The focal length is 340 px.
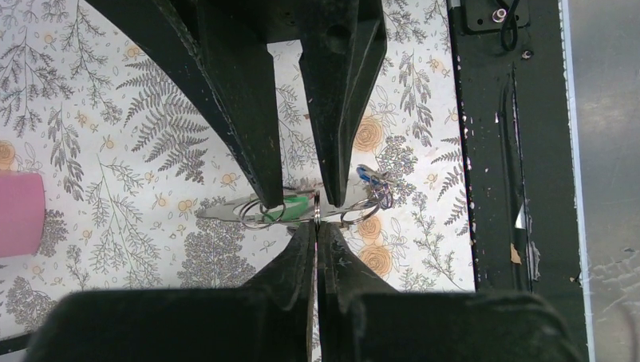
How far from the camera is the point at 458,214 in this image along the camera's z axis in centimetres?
39.0

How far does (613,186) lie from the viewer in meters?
0.384

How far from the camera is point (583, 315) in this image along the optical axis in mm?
387

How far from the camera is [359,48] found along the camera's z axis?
135 mm

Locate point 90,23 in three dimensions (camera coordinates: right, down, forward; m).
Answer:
(-0.258, -0.177, 0.391)

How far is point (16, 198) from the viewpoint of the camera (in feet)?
1.200

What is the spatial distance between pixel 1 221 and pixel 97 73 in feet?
0.599

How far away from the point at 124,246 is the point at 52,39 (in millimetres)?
248

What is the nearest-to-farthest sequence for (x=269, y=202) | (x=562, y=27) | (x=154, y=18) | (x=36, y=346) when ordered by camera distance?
1. (x=36, y=346)
2. (x=154, y=18)
3. (x=269, y=202)
4. (x=562, y=27)

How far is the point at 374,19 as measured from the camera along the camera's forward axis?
0.445ft

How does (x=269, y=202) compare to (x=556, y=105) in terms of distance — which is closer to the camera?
(x=269, y=202)

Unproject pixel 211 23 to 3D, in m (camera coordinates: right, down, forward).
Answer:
(-0.035, -0.050, 0.111)

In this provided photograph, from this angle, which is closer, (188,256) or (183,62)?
(183,62)

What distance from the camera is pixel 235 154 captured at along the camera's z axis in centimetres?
13.7

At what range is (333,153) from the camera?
0.427 feet

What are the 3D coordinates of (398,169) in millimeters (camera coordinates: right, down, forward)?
(90, -13, 390)

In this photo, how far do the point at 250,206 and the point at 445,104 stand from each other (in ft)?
0.818

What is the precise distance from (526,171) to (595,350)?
0.228 meters

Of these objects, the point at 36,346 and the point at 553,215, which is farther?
the point at 553,215

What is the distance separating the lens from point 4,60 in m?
0.393

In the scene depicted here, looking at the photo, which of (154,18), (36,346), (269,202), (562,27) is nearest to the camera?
(36,346)

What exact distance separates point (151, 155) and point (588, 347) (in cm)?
55.5

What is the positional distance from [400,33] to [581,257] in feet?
1.084
